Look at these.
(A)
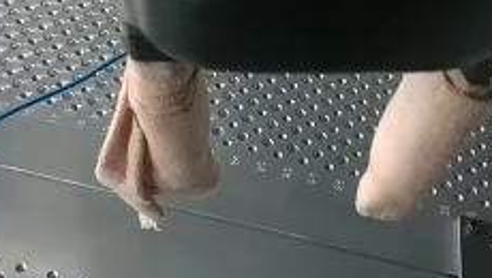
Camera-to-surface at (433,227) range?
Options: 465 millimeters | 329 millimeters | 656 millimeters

465 millimeters

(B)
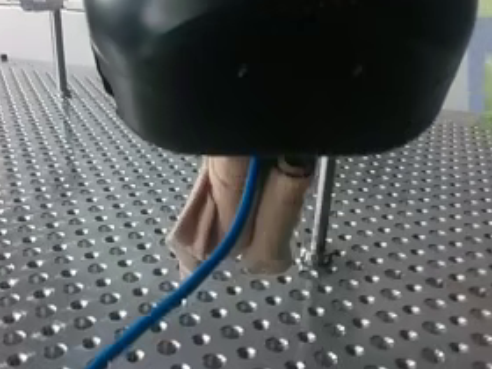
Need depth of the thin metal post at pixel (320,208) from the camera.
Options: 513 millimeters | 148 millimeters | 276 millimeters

276 millimeters

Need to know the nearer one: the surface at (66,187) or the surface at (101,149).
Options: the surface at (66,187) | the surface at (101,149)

the surface at (66,187)

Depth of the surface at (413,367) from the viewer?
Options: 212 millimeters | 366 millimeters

212 millimeters

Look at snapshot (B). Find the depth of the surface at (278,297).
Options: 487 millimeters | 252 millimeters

252 millimeters

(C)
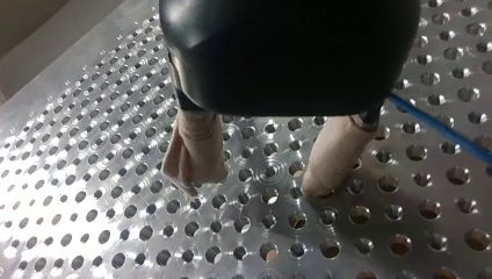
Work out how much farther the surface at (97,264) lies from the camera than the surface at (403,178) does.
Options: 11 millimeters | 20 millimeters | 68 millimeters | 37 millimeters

37 millimeters

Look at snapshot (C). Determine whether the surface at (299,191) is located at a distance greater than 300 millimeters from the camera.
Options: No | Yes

No

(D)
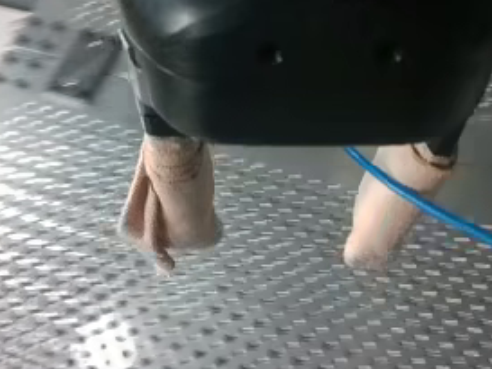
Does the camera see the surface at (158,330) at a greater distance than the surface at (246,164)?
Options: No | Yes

No

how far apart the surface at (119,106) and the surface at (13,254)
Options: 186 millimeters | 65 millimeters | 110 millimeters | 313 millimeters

186 millimeters

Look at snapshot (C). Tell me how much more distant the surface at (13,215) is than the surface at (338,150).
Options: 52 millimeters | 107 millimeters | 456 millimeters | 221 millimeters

107 millimeters

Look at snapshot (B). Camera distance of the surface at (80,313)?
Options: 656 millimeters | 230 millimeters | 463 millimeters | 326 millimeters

230 millimeters

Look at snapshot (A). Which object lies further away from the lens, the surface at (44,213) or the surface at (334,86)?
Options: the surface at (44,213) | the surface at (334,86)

the surface at (334,86)

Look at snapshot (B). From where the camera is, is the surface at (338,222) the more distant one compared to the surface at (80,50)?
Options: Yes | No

No

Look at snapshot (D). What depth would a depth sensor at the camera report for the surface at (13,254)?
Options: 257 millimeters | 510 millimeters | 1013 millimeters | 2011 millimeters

510 millimeters

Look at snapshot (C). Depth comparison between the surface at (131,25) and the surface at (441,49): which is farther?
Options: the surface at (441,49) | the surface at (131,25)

the surface at (131,25)

